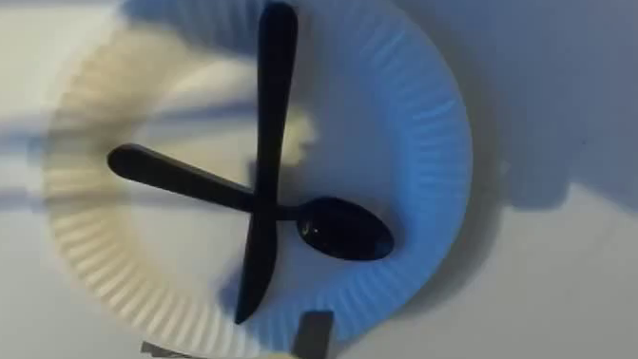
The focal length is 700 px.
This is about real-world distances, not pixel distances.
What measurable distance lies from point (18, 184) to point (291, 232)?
0.443 feet

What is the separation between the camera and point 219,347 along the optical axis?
1.306ft

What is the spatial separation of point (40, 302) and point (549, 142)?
299 millimetres

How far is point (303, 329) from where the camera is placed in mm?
144

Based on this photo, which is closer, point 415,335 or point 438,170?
point 438,170

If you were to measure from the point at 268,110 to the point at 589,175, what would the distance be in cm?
20.6

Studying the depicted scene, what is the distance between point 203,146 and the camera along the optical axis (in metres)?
0.36

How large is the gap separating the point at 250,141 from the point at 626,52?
21.2cm

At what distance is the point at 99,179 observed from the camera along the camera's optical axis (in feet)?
1.19

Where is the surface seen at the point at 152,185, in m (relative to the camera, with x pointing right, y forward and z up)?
(-0.080, 0.350, -0.004)

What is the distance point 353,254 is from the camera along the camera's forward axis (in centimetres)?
37.6

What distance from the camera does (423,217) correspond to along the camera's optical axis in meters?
0.38

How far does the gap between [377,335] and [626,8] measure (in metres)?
0.24

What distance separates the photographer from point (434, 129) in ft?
1.19

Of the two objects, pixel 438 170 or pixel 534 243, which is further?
pixel 534 243

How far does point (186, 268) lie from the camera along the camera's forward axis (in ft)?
1.27

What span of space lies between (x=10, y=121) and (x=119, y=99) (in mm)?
50

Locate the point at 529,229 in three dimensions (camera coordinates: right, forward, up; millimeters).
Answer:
(132, 427, -31)

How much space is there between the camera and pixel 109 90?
34.3 cm

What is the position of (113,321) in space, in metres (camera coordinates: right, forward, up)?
(-0.110, 0.387, -0.078)
